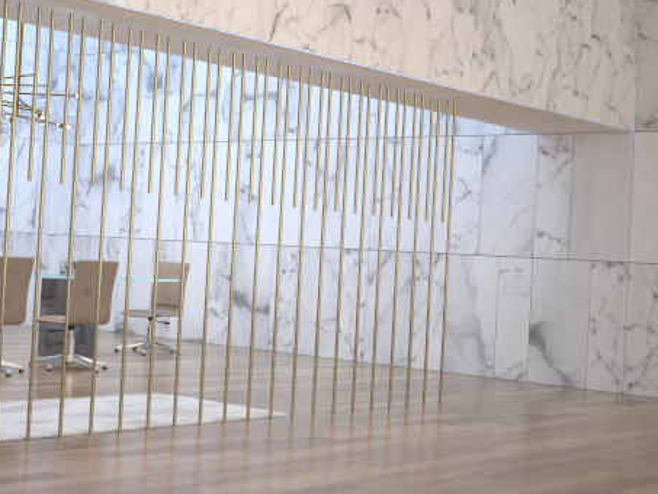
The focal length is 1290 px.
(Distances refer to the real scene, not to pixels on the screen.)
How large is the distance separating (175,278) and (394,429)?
499 centimetres

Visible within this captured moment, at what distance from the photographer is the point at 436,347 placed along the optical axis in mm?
13914

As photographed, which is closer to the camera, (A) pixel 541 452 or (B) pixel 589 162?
(A) pixel 541 452

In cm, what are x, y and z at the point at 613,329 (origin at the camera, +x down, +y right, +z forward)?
(78, 270, 1275)

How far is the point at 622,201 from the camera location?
12.7 m

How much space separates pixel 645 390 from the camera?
1254cm

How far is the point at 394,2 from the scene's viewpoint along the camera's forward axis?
9.42 m

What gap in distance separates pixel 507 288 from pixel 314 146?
117 inches

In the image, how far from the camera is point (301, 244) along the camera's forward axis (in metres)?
9.09

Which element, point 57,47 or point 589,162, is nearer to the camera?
point 589,162

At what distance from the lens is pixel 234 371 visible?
12.3 metres

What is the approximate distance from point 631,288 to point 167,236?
616 centimetres

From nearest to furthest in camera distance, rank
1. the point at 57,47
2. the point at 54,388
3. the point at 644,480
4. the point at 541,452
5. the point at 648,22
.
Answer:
the point at 644,480 < the point at 541,452 < the point at 54,388 < the point at 648,22 < the point at 57,47

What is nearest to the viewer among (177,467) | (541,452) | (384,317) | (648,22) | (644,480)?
(177,467)

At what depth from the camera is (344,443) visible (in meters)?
7.96

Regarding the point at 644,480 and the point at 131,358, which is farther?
the point at 131,358

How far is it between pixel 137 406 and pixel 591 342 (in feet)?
18.2

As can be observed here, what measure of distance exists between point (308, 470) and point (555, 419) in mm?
3721

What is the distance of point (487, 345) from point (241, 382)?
330 cm

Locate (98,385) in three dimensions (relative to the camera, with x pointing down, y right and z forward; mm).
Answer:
(1118, -1854, 10251)

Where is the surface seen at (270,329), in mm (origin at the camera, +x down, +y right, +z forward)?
(970, -692, 15282)

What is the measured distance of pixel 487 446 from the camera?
8.29 m

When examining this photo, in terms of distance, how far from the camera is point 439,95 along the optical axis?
10603 mm
